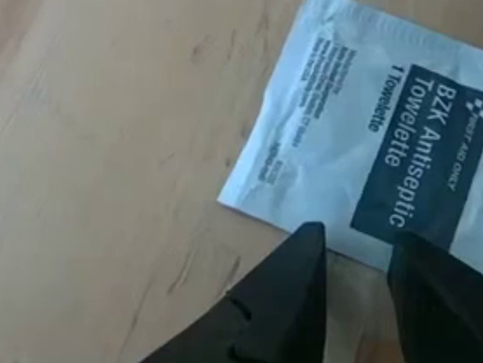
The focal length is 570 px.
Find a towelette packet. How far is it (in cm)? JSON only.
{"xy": [391, 130], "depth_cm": 10.7}
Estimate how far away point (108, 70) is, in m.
0.110
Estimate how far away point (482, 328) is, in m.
0.068
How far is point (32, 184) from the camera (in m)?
0.103
